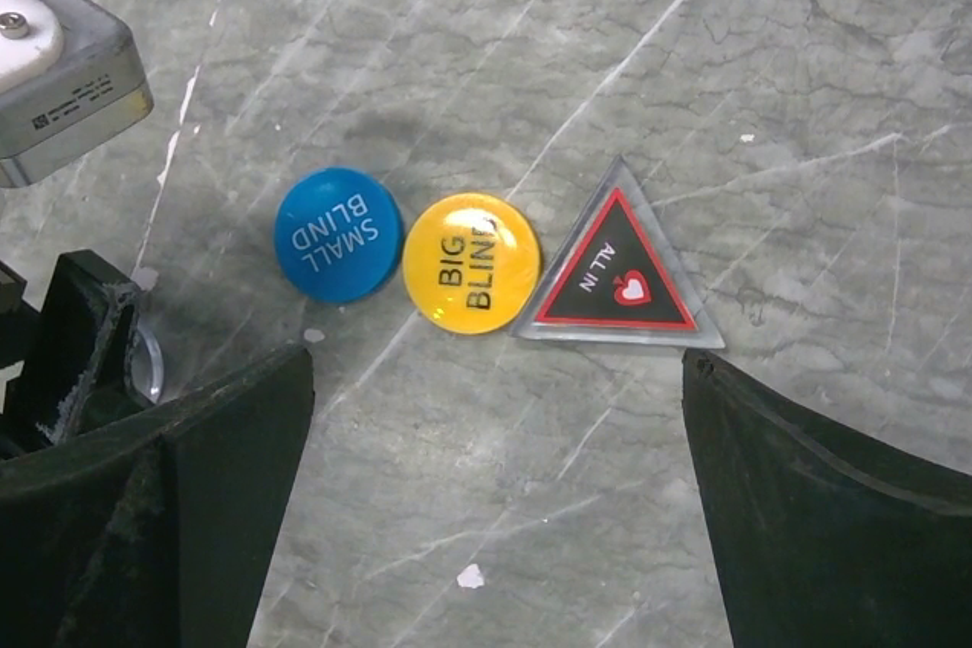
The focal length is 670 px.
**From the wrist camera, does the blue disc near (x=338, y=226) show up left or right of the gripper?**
left

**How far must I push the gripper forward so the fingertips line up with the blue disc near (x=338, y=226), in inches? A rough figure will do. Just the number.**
4

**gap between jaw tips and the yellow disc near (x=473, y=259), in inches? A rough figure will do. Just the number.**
4

